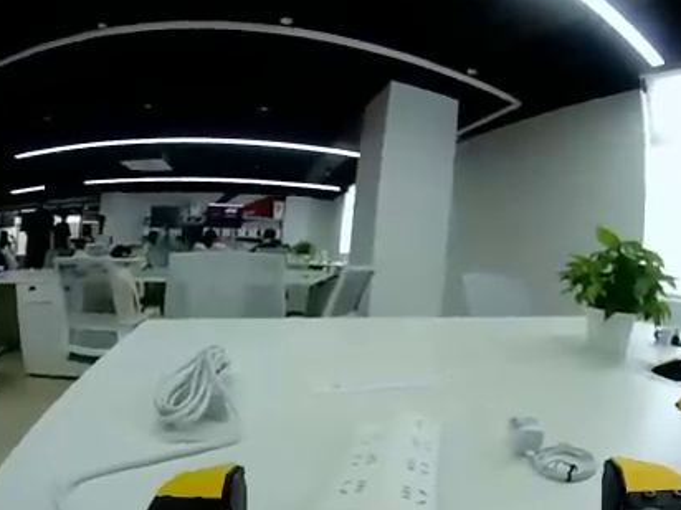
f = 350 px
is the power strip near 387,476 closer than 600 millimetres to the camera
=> Yes.
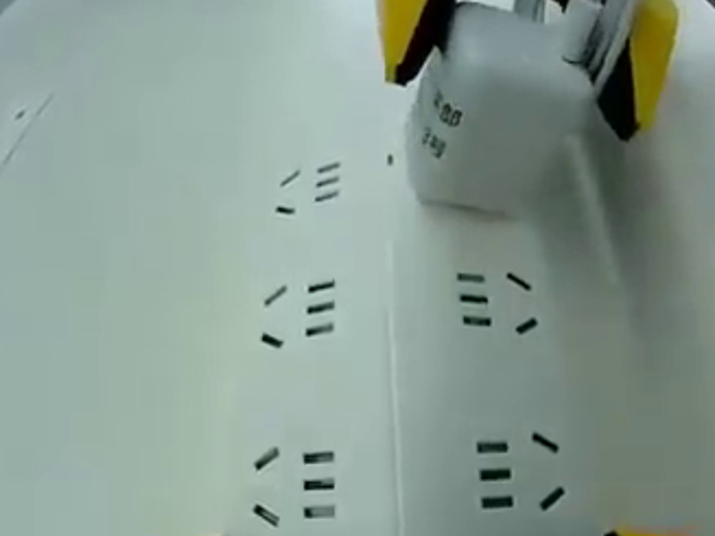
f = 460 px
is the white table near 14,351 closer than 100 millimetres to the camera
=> No.
